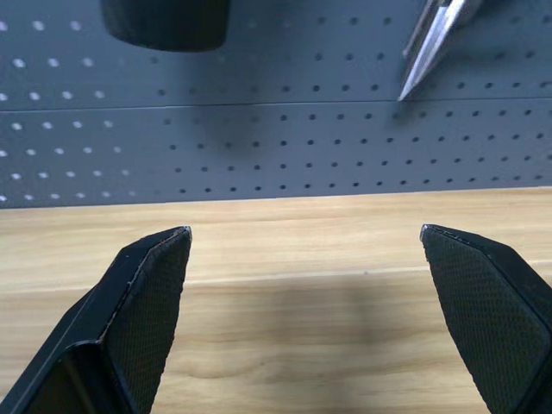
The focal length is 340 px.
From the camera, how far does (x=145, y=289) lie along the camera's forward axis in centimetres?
7.1

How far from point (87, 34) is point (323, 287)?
25.3 centimetres

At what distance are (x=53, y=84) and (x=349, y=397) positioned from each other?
0.309 m

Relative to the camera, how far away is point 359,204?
1.128 ft

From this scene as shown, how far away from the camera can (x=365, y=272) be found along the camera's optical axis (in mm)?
277

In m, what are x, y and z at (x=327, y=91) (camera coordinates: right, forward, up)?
(0.044, 0.275, 0.096)

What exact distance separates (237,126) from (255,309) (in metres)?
0.152

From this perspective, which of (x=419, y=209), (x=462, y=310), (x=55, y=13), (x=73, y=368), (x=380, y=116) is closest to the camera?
(x=73, y=368)

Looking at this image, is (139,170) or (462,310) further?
(139,170)

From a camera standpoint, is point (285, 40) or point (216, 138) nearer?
point (285, 40)

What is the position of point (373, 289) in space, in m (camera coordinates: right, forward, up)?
(0.079, 0.263, -0.062)

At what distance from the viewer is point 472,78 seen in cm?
27.3

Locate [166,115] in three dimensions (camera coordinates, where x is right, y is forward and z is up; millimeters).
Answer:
(-89, 283, 79)

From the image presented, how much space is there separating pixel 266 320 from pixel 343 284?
0.223ft

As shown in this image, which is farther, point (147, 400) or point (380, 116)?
point (380, 116)

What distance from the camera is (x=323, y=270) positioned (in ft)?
0.915

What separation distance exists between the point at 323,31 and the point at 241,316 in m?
0.216

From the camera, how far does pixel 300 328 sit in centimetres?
24.0

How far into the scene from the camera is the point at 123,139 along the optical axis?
0.294 metres

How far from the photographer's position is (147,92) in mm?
270

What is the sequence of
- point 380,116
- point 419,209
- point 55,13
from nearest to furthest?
point 55,13 < point 380,116 < point 419,209

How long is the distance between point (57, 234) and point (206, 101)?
0.616 feet

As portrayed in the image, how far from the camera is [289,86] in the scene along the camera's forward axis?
0.893ft
